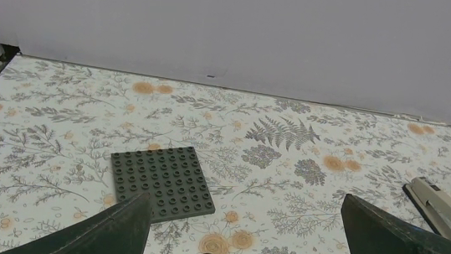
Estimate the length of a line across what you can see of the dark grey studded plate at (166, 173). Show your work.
Physical size ≈ 12.3 cm
Opposite edges: (116, 191), (203, 176)
Size in the image = √((203 − 116)² + (191 − 176)²) = 88 px
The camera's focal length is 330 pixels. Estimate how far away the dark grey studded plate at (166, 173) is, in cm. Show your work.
Depth = focal length × physical size ÷ size in the image = 330 × 12.3 ÷ 88 = 46.1 cm
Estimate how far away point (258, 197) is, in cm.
50.8
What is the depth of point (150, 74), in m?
0.68
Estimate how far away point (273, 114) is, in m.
0.67
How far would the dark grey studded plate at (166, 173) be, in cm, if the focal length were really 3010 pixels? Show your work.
Depth = focal length × physical size ÷ size in the image = 3010 × 12.3 ÷ 88 = 420.7 cm
